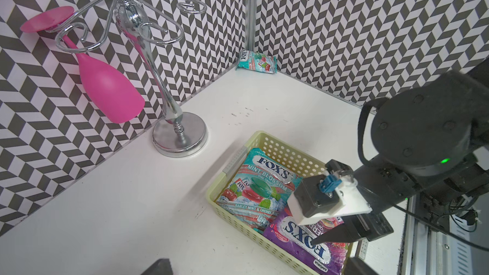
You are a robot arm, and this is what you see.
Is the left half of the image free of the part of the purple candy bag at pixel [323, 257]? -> yes
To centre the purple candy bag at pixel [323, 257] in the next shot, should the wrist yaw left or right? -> right
